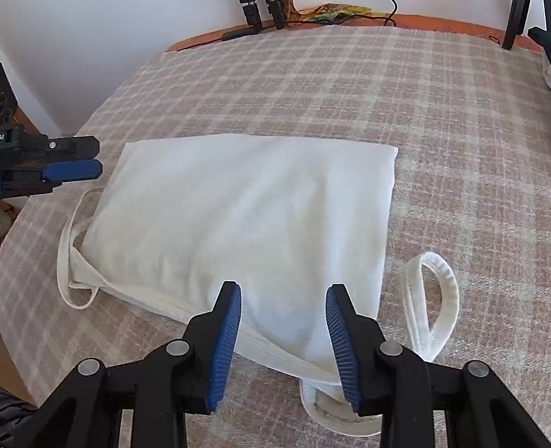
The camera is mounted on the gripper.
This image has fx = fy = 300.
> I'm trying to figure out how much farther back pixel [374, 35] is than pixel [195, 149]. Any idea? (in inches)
3.6
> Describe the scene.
A white cloth item with long straps or ties lies spread on a surface covered with finely checked fabric. Black gripper fingers reach in from the bottom edge, and another dark mechanical part with blue-grey tips is at the left. Some dark cables or equipment can be seen along the far edge.
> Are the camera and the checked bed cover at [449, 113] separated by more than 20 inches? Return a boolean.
False
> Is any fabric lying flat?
Yes, a white piece of fabric.
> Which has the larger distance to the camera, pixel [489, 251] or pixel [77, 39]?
pixel [77, 39]
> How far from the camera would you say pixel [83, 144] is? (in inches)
7.4
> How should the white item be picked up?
Pinch an edge of the fabric and lift gently, keeping the loose straps from snagging.
